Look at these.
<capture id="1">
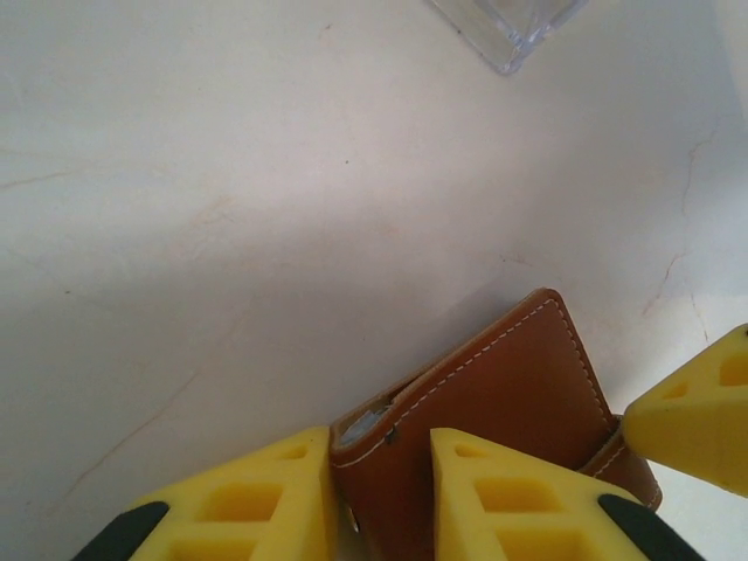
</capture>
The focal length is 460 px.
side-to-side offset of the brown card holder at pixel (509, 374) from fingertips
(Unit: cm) Right 3.0 cm.
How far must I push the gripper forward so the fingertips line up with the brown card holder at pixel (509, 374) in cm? 1.8 cm.
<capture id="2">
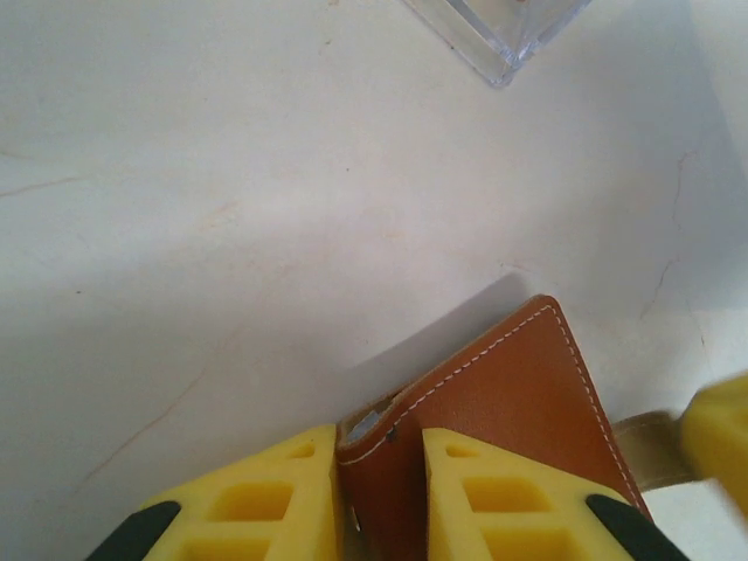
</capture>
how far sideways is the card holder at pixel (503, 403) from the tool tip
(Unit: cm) Right 2.8 cm.
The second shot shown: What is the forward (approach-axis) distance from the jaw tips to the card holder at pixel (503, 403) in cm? 1.5 cm.
